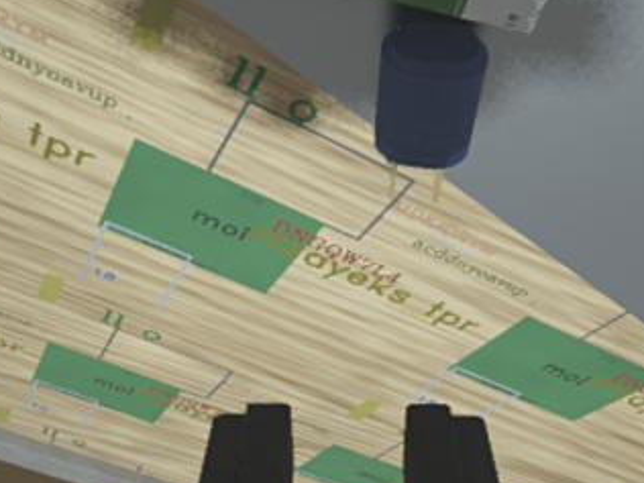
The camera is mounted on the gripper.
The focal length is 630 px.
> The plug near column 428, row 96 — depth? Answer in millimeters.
I'd estimate 142 millimeters.
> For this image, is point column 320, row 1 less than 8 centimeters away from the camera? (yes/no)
no
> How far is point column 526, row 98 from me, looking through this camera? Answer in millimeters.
It's about 165 millimeters away.
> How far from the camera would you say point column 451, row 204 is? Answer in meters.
The camera is 0.202 meters from point column 451, row 204.
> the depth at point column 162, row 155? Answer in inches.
Close to 8.0 inches.
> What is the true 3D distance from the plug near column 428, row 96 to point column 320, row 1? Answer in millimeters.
approx 38 millimeters
